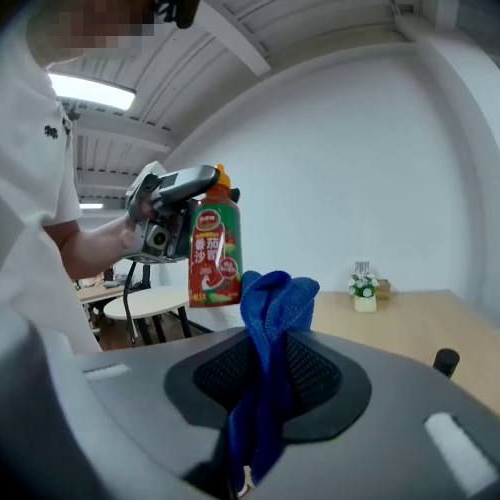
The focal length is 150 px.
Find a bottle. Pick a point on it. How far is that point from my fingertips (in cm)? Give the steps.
Where the fingertips would meet: at (260, 323), depth ≈ 10.7 cm
Bottle: at (216, 249), depth ≈ 12.7 cm
Forward = object depth − fingertip depth = 12.7 − 10.7 = 2.0 cm
Right of the fingertips ≈ -3.9 cm
Down from the fingertips ≈ -5.6 cm
Straight-line distance = √(forward² + right² + down²) = √(2.0² + (-3.9)² + (-5.6)²) = 7.1 cm
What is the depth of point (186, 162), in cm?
168.7
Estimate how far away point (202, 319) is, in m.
1.91
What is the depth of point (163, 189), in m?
0.15
